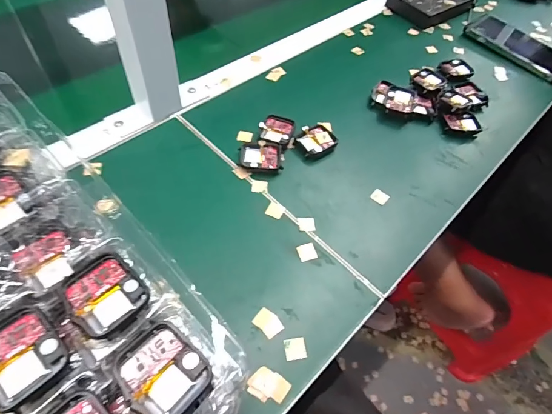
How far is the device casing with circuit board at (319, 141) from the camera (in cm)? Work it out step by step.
Opposite edges: (304, 126), (325, 156)
True size: about 4.1 cm
Apparent size = sqrt((325 - 304)^2 + (156 - 126)^2) = 37 px
Focal length: about 350 px
Depth = focal length * true size / apparent size = 350 * 4.1 / 37 = 38.8 cm
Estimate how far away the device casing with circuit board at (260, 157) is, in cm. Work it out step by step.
Opposite edges: (238, 157), (282, 157)
True size: about 4.7 cm
Apparent size = 282 - 238 = 44 px
Depth = focal length * true size / apparent size = 350 * 4.7 / 44 = 37.4 cm
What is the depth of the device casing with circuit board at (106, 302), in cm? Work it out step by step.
Opposite edges: (75, 323), (131, 271)
True size: about 4.4 cm
Apparent size = sqrt((131 - 75)^2 + (323 - 271)^2) = 76 px
Depth = focal length * true size / apparent size = 350 * 4.4 / 76 = 20.3 cm
